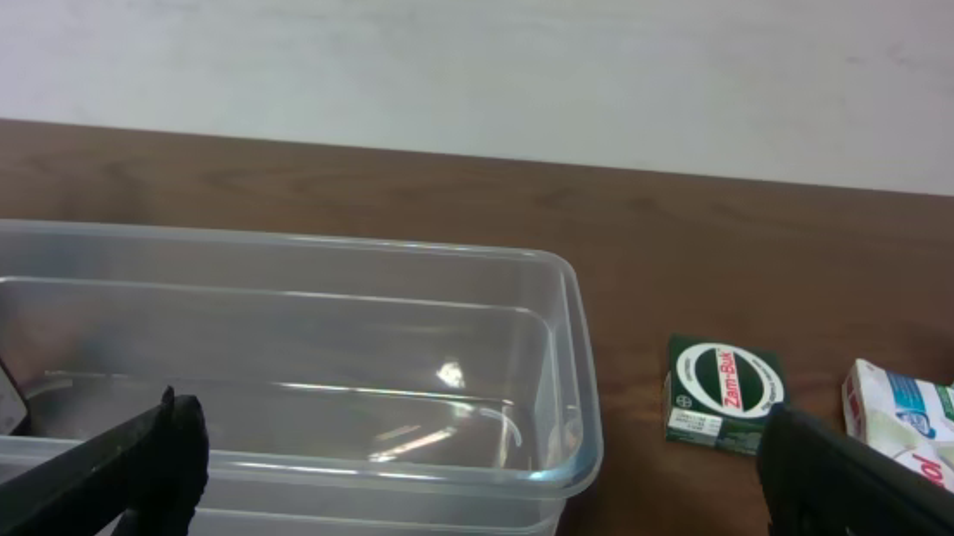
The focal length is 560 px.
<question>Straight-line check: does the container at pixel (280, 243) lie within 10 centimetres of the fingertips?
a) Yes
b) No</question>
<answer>b)</answer>
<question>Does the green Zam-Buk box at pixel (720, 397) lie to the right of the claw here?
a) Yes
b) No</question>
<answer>a)</answer>
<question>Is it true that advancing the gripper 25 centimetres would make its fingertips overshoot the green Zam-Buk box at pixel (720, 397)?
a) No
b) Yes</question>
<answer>b)</answer>
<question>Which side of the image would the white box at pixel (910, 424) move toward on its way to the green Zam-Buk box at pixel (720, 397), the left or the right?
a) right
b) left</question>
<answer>b)</answer>
